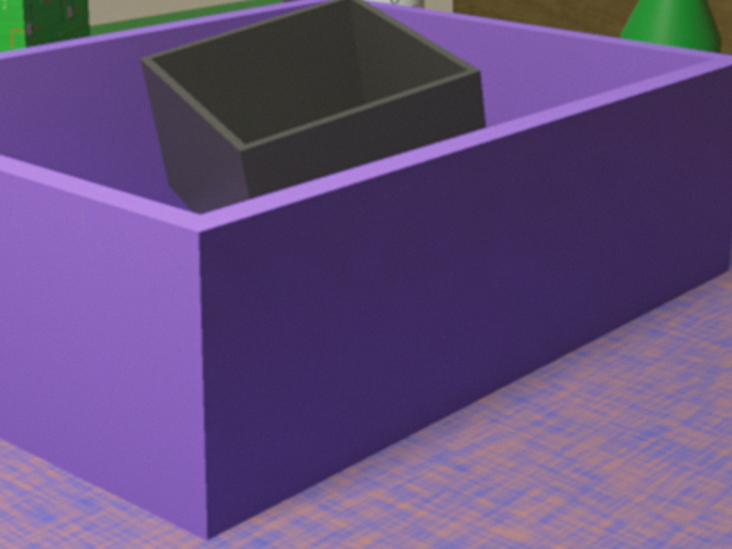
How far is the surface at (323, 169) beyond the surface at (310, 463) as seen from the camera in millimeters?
Approx. 132 mm

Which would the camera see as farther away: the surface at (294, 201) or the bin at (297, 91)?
The bin at (297, 91)

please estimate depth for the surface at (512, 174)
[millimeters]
Approx. 646 mm

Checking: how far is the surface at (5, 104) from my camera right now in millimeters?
Approx. 782 mm

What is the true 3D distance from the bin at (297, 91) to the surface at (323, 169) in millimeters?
Approx. 149 mm

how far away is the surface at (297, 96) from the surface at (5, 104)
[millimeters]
Approx. 168 mm

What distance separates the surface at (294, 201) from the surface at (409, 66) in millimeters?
Approx. 276 mm

